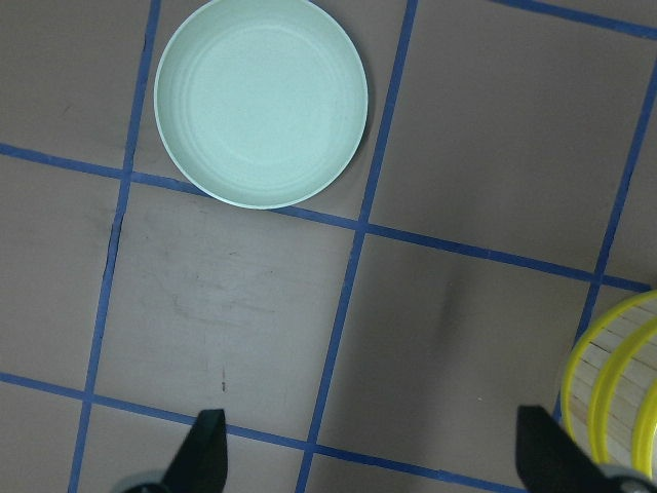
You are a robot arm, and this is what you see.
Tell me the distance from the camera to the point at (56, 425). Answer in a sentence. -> From the viewpoint of this photo, the point at (56, 425) is 20.1 in away.
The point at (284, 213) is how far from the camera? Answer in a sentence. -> The point at (284, 213) appears at a camera distance of 18.8 in.
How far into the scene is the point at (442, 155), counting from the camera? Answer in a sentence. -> The image puts the point at (442, 155) at a depth of 18.5 in.
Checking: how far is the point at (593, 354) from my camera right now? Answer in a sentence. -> In this image, the depth of the point at (593, 354) is roughly 17.7 in.
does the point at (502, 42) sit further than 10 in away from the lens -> Yes.
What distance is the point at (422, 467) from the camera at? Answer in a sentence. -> The distance between the lens and the point at (422, 467) is 19.8 in.
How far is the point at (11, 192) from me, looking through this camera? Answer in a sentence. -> The distance between the lens and the point at (11, 192) is 19.1 in.
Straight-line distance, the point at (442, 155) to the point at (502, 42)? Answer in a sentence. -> distance from the point at (442, 155) to the point at (502, 42) is roughly 4.7 in
